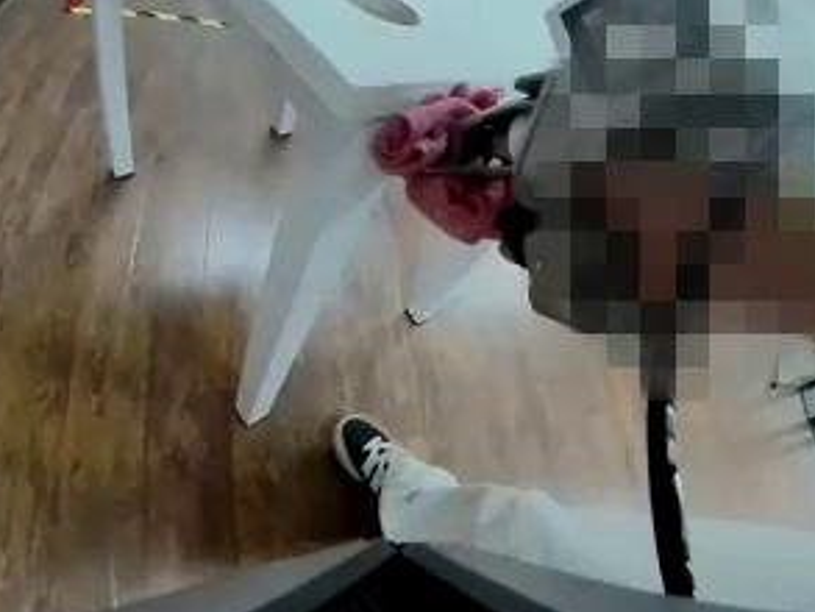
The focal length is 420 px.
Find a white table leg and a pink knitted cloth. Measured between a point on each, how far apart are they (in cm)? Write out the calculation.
White table leg: at (107, 84), depth ≈ 71.3 cm
Pink knitted cloth: at (410, 143), depth ≈ 24.6 cm
Offset in the image plane ≈ 74.3 cm
Depth offset = 71.3 - 24.6 = 46.7 cm
Straight-line distance = sqrt(offset in the image plane^2 + depth offset^2) = sqrt(74.3^2 + 46.7^2) = 87.8 cm
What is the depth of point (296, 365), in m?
0.924
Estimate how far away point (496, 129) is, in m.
0.207
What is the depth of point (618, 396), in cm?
130.6
